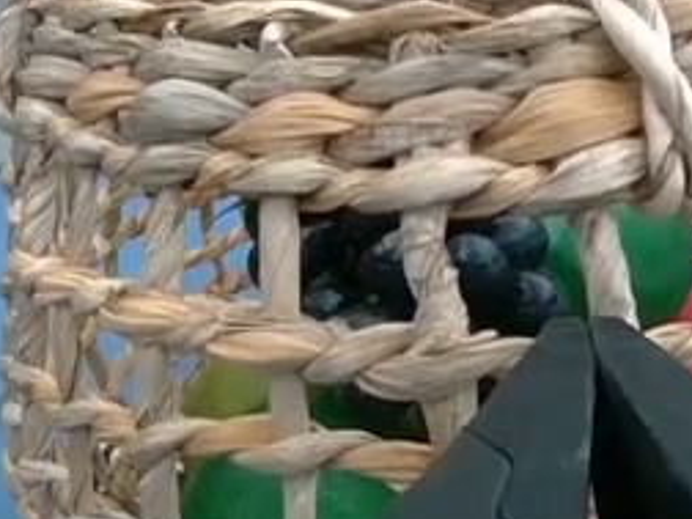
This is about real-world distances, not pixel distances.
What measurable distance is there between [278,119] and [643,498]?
82mm

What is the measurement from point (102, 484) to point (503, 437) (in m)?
0.11

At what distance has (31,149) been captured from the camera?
175 mm

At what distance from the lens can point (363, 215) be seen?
0.14 meters

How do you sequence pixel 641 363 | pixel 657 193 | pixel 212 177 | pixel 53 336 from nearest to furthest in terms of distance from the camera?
pixel 641 363 → pixel 657 193 → pixel 212 177 → pixel 53 336

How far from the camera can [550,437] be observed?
0.07 meters

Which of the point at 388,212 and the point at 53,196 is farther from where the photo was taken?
the point at 53,196

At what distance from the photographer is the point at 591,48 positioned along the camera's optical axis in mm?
122

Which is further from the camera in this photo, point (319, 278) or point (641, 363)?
point (319, 278)

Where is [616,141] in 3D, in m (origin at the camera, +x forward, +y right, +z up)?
(0.120, 0.038, 0.016)

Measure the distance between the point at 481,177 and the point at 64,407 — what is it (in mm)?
83

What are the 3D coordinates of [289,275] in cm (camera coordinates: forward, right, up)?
(13.4, -0.8, -0.2)

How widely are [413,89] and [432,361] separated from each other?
0.129 feet

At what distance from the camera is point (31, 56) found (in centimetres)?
17.5

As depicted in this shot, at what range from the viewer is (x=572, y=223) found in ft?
0.41

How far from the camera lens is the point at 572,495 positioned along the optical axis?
0.06m

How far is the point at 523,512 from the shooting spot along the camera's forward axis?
0.199ft

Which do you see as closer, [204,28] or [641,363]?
[641,363]

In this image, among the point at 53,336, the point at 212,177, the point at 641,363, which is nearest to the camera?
the point at 641,363

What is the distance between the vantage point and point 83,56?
163 mm

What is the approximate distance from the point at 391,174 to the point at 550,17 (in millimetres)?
32

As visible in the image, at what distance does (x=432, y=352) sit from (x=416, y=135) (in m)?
0.03

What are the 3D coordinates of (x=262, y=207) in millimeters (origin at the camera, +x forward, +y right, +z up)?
(136, -12, 8)
